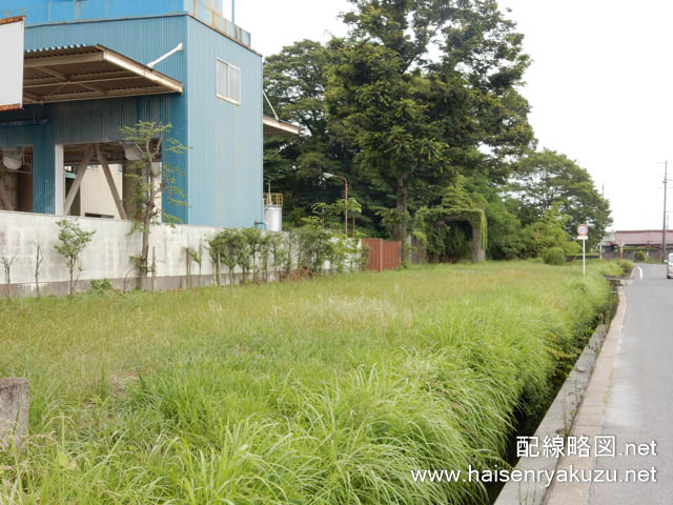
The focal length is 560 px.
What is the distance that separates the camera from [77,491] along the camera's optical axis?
2.43 meters

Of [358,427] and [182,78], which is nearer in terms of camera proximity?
[358,427]

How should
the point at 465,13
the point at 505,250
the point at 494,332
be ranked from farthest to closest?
the point at 505,250 → the point at 465,13 → the point at 494,332

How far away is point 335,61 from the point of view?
1647 inches

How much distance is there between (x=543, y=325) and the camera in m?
7.75

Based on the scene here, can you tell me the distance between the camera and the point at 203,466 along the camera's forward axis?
101 inches

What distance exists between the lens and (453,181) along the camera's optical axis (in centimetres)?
3225

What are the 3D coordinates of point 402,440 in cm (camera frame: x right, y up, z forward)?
(42, -119, 354)

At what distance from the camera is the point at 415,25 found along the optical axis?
29953 mm

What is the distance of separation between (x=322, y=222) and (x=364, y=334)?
15857 mm

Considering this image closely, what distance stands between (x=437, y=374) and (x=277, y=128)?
22.6m

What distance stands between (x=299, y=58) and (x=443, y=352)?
42025mm

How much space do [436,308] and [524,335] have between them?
7.26 ft

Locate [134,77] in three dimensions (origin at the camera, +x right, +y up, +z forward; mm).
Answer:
(-6299, 5448, 17438)

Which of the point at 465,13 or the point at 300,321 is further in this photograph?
the point at 465,13

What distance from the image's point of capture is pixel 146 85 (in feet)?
60.5

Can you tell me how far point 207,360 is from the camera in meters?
4.85

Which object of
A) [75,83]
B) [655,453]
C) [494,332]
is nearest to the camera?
[655,453]

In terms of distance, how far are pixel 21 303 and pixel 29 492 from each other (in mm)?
9337

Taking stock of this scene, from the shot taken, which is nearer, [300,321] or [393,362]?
[393,362]

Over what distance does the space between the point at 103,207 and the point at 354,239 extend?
45.3 feet

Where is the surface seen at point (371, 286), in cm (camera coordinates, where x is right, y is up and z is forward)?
(98, -95, 1555)

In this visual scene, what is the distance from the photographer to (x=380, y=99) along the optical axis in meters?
27.8
